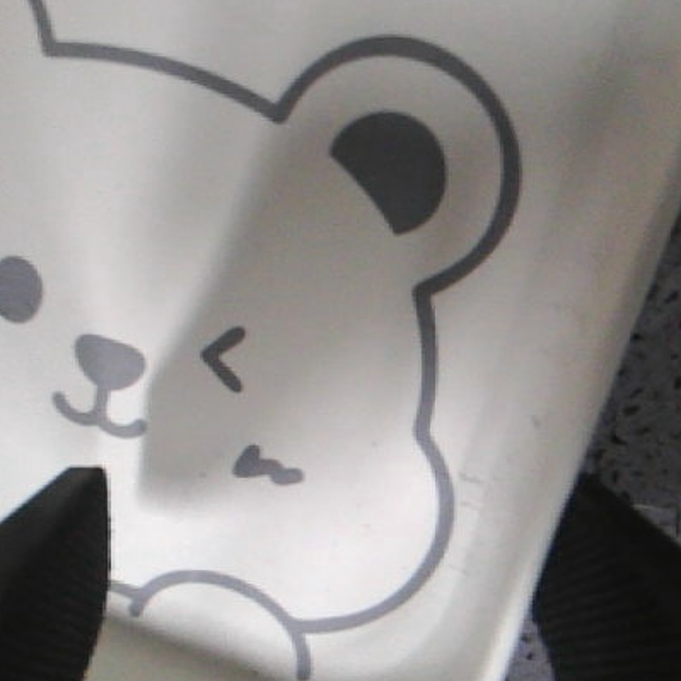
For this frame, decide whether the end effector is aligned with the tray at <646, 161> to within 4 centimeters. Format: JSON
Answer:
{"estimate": false}
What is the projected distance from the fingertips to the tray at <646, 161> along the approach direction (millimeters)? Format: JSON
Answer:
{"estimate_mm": 12}
